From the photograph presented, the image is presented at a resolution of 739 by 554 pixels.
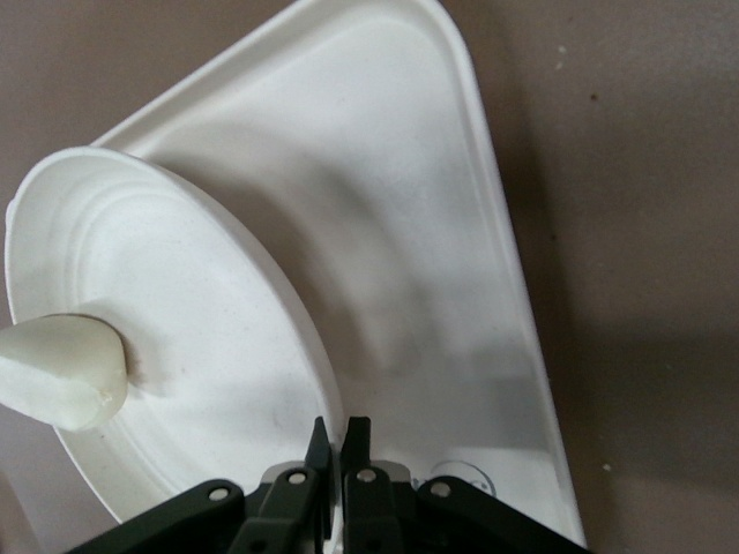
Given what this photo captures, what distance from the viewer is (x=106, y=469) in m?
0.225

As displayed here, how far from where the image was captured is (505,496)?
157mm

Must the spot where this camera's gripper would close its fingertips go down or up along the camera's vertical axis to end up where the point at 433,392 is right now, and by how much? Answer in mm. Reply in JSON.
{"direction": "up", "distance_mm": 19}

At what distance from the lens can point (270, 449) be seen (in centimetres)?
18.9

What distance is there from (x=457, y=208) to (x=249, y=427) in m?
0.129

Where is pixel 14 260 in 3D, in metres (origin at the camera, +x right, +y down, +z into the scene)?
(-0.156, -0.008, 0.193)

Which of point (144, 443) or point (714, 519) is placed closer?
point (714, 519)

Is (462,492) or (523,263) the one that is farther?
(523,263)

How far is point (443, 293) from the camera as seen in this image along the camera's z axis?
0.477ft

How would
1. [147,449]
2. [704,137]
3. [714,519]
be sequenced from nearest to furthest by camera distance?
[704,137]
[714,519]
[147,449]

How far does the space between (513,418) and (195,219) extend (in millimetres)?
132

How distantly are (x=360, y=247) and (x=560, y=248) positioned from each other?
0.211 feet

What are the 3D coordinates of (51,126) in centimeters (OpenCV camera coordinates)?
(-18.1, -8.6, 24.9)

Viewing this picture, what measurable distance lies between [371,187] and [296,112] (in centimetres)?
3.8

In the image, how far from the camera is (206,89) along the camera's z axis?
17.0cm

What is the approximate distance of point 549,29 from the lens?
0.113 meters

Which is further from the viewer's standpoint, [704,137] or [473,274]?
[473,274]

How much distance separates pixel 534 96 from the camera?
0.119m

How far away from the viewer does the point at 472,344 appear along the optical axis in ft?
0.480

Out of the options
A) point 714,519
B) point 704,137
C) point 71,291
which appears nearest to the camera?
point 704,137

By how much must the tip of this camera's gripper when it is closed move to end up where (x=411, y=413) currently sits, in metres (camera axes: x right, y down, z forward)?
(0.026, -0.009, 0.004)

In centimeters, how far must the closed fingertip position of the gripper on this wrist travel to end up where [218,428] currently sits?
7.1

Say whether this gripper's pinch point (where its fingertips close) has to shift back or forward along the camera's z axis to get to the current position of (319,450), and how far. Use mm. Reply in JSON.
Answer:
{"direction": "back", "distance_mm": 30}

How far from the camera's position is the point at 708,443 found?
4.81 inches

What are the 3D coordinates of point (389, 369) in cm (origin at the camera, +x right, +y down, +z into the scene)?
(0.6, 3.4, 16.8)

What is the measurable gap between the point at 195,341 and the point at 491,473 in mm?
129

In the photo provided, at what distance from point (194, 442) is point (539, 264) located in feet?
0.589
